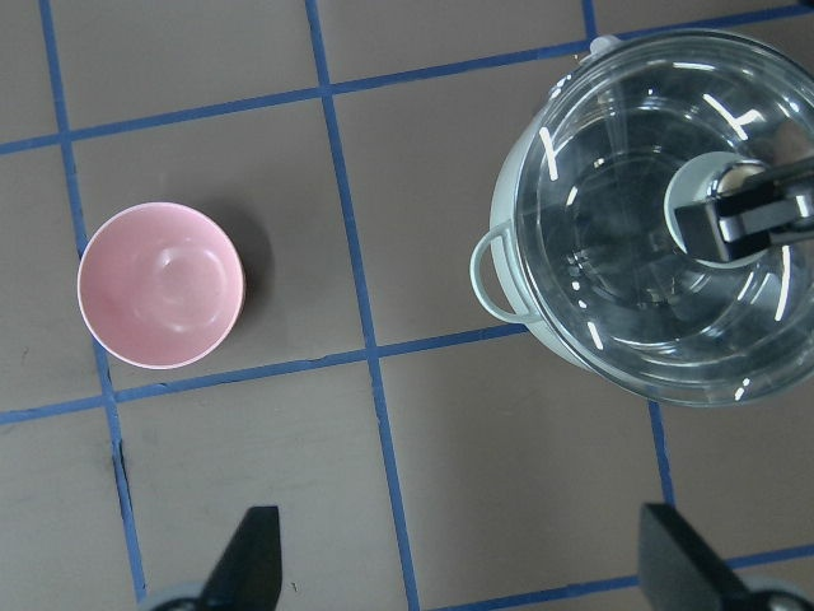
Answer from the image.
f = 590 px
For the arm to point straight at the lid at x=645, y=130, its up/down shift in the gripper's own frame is 16.3 centimeters up.
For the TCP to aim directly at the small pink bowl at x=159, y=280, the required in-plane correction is 23.4 centimeters left and 4.3 centimeters up.
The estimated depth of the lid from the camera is 45.6 centimeters.
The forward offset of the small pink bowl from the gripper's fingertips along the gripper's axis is 36.6 centimeters.
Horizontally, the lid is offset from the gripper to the right.
